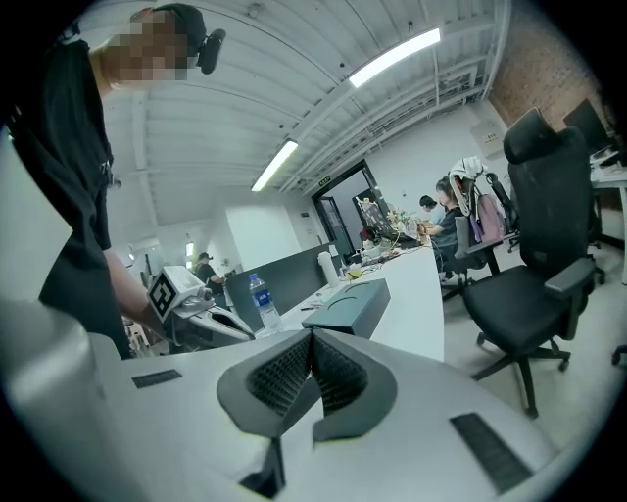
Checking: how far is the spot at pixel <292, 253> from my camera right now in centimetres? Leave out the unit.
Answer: 314
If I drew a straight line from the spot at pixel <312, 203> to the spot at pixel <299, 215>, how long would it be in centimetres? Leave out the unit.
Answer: 74
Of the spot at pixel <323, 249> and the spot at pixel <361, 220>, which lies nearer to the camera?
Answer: spot at pixel <323, 249>
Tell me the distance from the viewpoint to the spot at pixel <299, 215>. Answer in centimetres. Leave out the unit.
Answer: 359
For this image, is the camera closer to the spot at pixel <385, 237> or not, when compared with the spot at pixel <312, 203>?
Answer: Yes.
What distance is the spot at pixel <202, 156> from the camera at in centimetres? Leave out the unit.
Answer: 160
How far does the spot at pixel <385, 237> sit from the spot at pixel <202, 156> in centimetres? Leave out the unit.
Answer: 258
